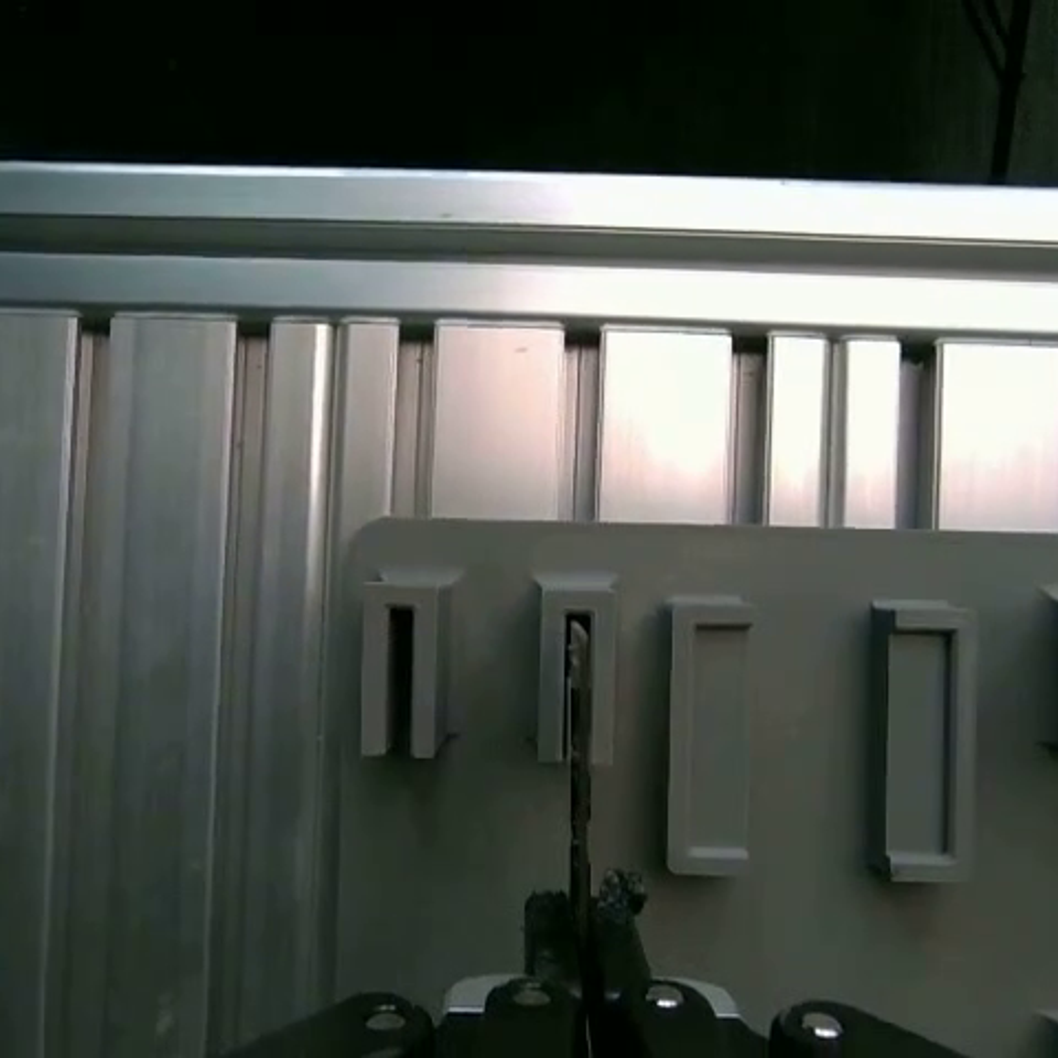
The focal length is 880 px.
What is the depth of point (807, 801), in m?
0.198
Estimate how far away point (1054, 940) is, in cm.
19.7
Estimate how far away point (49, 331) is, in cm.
20.7
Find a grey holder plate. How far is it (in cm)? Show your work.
Location: (862, 799)
Edge pixels: (764, 1018), (776, 529)
Apparent span = √((776 − 764)² + (1018 − 529)²) = 489 px
Real span ≈ 11.2 cm
Distance from the camera = focal length × real span / apparent span = 880 × 11.2 / 489 = 20.2 cm
